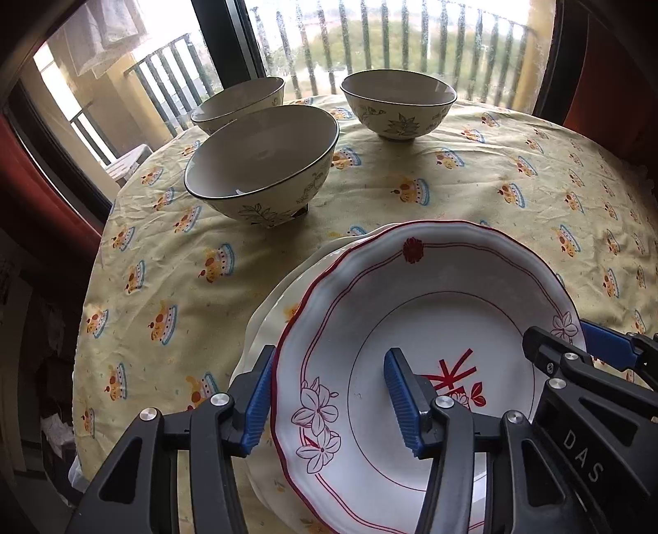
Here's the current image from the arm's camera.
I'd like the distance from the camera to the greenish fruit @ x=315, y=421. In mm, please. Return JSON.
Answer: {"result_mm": null}
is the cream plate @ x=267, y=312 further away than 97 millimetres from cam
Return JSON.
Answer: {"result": true}
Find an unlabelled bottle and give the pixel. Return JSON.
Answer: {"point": null}
